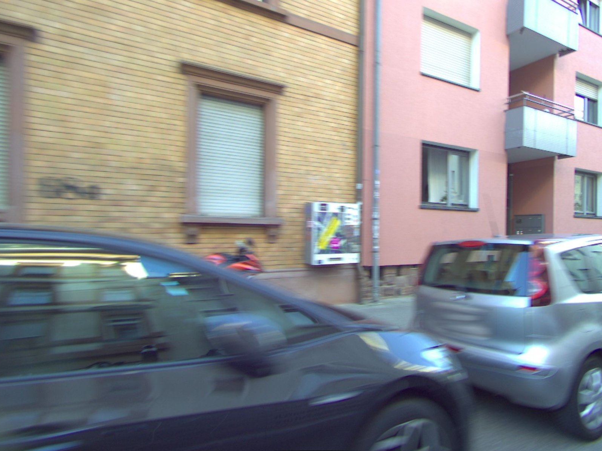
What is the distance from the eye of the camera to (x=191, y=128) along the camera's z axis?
5.52m

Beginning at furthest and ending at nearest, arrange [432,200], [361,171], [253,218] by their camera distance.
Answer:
[432,200], [361,171], [253,218]

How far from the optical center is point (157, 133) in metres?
5.35

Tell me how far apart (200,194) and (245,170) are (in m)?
0.83

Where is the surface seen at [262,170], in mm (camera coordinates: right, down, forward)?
(-632, -880, 6166)

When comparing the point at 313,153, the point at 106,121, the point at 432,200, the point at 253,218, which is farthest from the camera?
the point at 432,200

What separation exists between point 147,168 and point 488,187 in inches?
296

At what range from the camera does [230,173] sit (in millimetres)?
6006

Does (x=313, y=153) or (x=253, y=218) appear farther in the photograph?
(x=313, y=153)

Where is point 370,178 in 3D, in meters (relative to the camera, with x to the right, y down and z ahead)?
(1.34, -0.87, 7.05)

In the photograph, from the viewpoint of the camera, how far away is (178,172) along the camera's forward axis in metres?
5.49

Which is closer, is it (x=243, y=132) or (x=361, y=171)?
(x=243, y=132)

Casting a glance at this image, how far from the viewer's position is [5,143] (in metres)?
4.59

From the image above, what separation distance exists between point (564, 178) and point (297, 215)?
8610mm

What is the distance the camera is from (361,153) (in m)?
7.03

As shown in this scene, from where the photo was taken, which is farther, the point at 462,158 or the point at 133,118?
the point at 462,158

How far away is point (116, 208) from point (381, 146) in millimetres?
4767

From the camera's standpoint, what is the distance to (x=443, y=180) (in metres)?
9.00

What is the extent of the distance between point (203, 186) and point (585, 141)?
1148 centimetres

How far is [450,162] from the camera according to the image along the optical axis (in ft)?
30.3

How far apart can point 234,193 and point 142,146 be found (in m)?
1.50

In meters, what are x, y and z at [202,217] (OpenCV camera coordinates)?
(-1.44, -0.11, 5.49)

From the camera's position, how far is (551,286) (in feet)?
8.84
